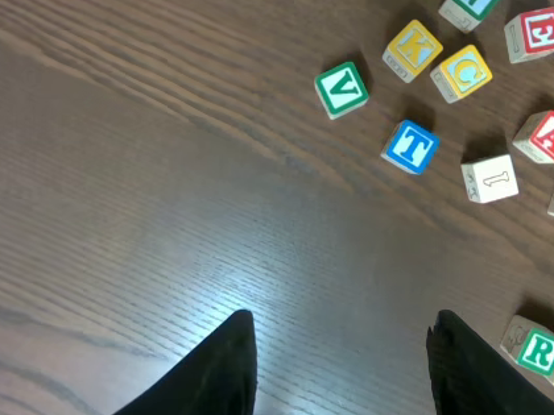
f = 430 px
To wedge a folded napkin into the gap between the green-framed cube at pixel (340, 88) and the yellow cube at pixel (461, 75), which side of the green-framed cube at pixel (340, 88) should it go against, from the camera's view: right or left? right
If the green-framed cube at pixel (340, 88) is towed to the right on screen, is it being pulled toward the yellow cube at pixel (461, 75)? yes
